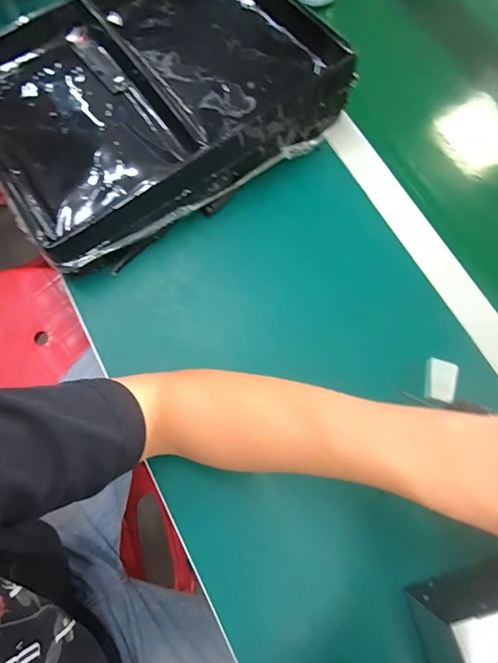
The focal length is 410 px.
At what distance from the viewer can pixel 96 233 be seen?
0.386 metres

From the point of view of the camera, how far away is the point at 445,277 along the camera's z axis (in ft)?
1.488

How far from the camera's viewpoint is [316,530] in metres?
0.401

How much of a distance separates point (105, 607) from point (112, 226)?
44.6 cm

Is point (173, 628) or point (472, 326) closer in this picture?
point (472, 326)

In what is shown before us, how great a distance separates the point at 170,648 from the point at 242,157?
600mm

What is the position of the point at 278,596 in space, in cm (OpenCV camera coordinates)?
(2.6, 24.7, 38.2)

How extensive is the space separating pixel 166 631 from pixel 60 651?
307 millimetres

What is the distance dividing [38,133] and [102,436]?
37.0 cm

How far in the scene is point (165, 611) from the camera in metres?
0.538

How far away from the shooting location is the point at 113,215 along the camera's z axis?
38.4 centimetres

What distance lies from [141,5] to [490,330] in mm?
561

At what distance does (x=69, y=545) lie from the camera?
51.2 centimetres

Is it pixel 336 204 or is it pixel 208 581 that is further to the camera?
pixel 336 204

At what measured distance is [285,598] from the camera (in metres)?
0.380

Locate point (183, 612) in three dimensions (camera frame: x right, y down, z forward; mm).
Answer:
(-90, 381, 548)

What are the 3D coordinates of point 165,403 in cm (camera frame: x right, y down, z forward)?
(-6.2, 5.3, 29.8)

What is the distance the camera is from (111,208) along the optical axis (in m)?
0.384

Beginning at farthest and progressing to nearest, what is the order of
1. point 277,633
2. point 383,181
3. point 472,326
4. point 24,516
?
point 383,181, point 472,326, point 277,633, point 24,516

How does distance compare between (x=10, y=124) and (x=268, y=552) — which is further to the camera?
(x=10, y=124)

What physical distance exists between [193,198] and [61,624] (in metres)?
0.383

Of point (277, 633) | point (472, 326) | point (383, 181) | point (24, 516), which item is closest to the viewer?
point (24, 516)

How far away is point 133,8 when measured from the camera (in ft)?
1.648
